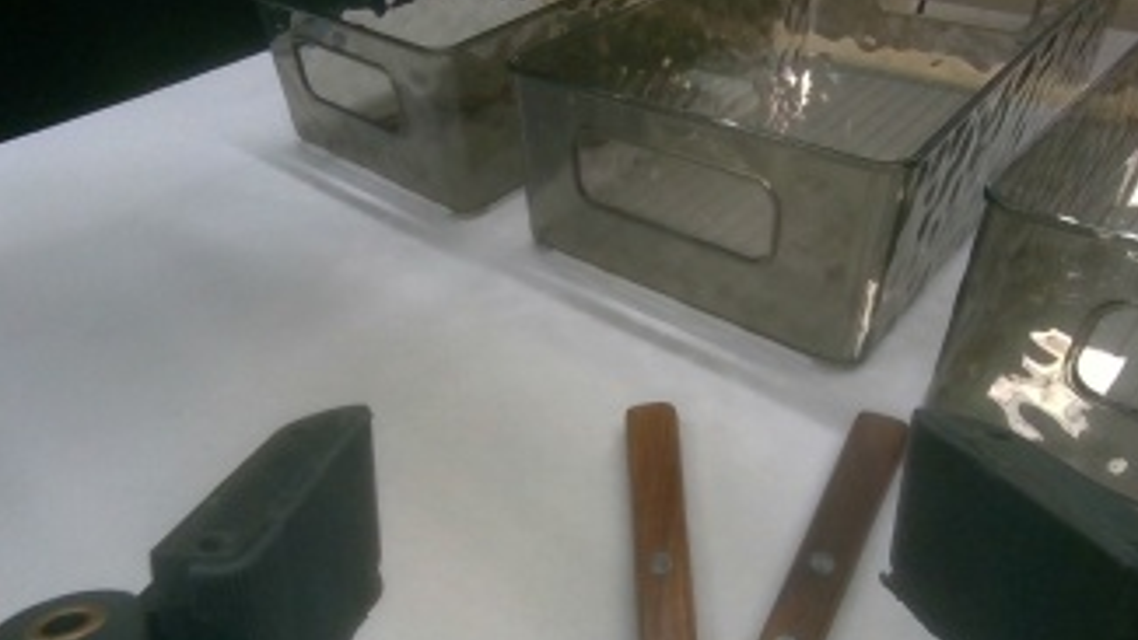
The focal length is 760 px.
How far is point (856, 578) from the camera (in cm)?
20.2
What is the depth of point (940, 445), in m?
0.090
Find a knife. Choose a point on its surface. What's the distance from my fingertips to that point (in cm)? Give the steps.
Where the fingertips would meet: at (626, 443), depth ≈ 11.2 cm
Knife: at (796, 627), depth ≈ 18.2 cm
Ahead = object depth - fingertip depth = 18.2 - 11.2 = 7.0 cm
Right of the fingertips ≈ 4.6 cm
Down from the fingertips ≈ 4.8 cm
Total distance = √(ahead² + right² + down²) = √(7.0² + 4.6² + 4.8²) = 9.7 cm
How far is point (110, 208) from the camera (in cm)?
38.4
